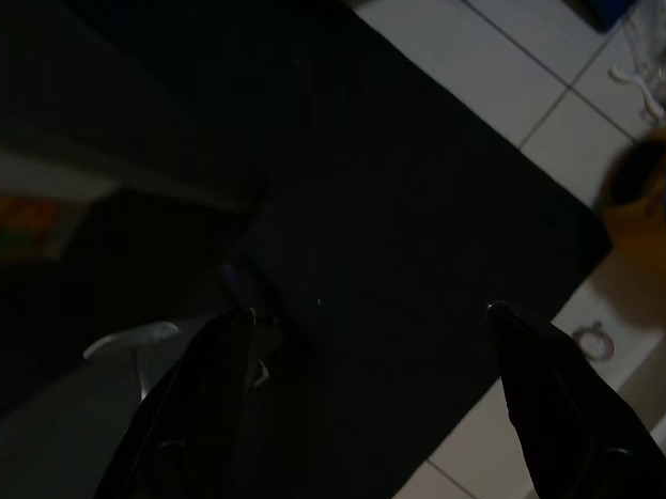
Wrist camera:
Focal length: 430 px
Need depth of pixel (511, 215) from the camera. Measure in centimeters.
64.2 cm
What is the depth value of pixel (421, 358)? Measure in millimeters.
651 mm
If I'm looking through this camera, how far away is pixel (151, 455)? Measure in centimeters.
6.7 cm
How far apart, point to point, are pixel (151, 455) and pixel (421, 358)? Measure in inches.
24.4 in
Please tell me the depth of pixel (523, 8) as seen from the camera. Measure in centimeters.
63.3 cm
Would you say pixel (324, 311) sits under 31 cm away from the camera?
No
